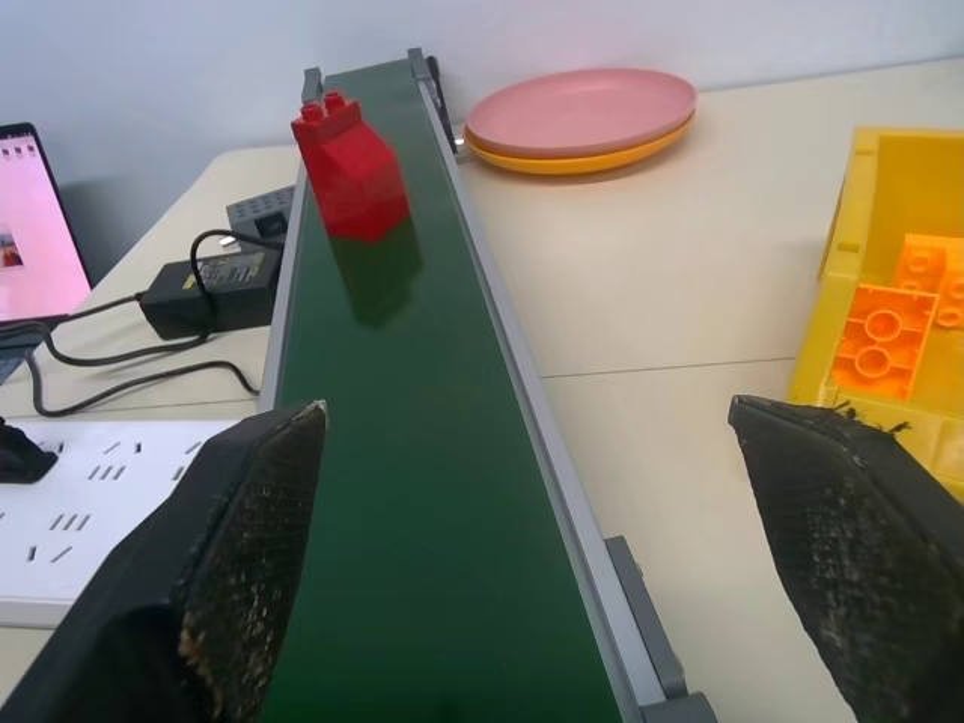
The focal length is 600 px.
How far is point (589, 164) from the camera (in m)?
0.461
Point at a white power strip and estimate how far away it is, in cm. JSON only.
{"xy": [115, 470], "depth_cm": 26.3}
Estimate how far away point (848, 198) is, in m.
0.241
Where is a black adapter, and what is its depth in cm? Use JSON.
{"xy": [238, 279], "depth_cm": 37.2}
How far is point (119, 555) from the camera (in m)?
0.061
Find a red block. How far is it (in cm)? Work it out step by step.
Position in the image: (353, 166)
Edge pixels: (328, 94), (376, 240)
Size in the image = √((376 - 328)² + (240 - 94)²) = 154 px
Actual size ≈ 7.4 cm
Distance from the camera = focal length · actual size / size in the image = 600 · 7.4 / 154 = 28.8 cm
